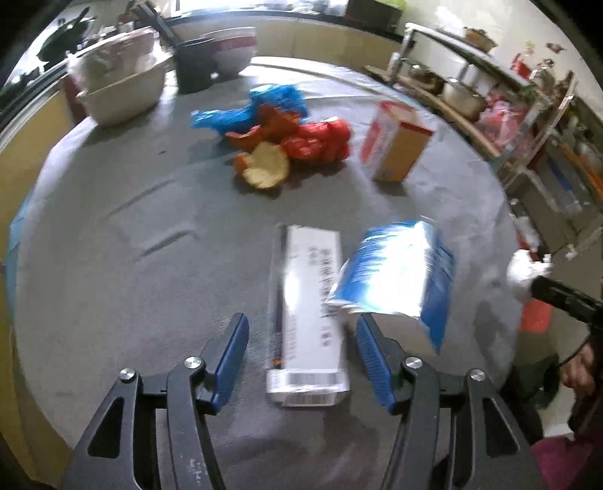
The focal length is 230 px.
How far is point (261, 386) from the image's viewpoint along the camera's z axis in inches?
4.72

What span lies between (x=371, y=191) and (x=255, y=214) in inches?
4.53

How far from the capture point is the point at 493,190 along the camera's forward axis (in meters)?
0.28

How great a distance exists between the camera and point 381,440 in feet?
0.36

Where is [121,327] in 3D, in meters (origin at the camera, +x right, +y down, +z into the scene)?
(-0.122, 0.047, 0.118)

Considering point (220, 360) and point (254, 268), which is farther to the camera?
point (254, 268)

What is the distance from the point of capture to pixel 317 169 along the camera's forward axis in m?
0.22

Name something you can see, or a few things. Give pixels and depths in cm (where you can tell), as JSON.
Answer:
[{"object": "blue toothpaste box", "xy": [400, 279]}, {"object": "white medicine box", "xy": [307, 320]}, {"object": "orange box", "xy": [396, 151], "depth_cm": 18.6}, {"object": "fruit peel", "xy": [266, 170], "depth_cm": 17.5}, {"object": "blue bag", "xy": [280, 97], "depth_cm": 18.3}, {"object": "red bag", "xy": [320, 141], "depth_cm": 17.9}]

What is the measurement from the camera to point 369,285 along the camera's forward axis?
0.378 feet

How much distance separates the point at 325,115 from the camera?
0.28 m

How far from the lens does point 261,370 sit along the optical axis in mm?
125

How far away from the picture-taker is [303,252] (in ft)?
0.52

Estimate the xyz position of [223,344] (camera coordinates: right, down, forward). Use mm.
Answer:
(-32, 36, 89)

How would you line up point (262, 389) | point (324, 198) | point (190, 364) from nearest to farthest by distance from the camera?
point (190, 364) < point (262, 389) < point (324, 198)

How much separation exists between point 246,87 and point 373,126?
0.824 feet

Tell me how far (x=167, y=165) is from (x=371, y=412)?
27.5 cm

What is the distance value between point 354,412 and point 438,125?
19.83 inches

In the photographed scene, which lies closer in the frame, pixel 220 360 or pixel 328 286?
pixel 220 360
